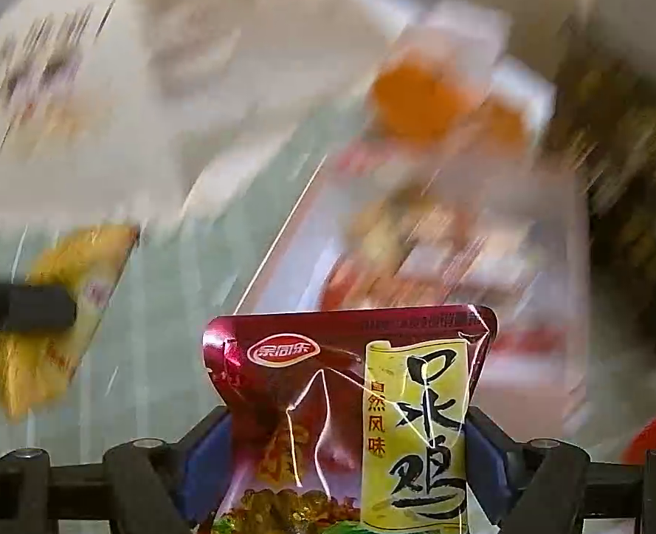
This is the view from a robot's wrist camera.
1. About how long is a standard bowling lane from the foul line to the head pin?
It is 60 feet, or about 18.3 metres.
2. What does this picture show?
A gripper holds a shiny, dark red packet with Chinese writing above a blurred, cluttered surface where other packages are lying.
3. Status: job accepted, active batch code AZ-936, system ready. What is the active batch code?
The active batch code is AZ-936.
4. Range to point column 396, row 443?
About 12.0 cm.
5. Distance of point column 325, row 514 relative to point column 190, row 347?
About 29.2 cm.
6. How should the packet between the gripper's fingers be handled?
Hold it by its sides with a gentle, steady grip so the soft packaging isn't crushed or torn.
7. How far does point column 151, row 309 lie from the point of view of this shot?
About 42.8 cm.
